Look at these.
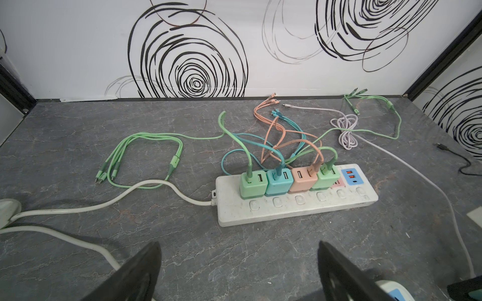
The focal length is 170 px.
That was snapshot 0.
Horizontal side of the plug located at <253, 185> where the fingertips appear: left
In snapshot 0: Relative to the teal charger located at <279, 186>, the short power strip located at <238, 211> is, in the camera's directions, 0.064 metres to the left, 0.040 metres down and 0.009 metres forward.
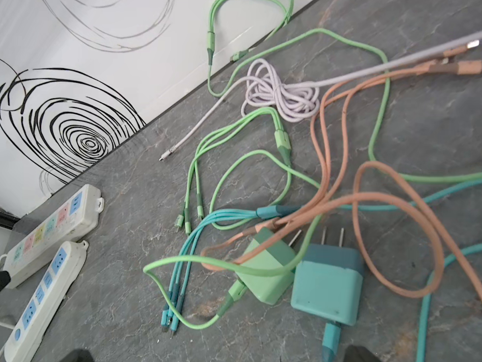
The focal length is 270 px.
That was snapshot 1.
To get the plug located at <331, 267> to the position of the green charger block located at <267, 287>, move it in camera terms 0.039 metres to the left, 0.019 metres down and 0.024 metres forward.
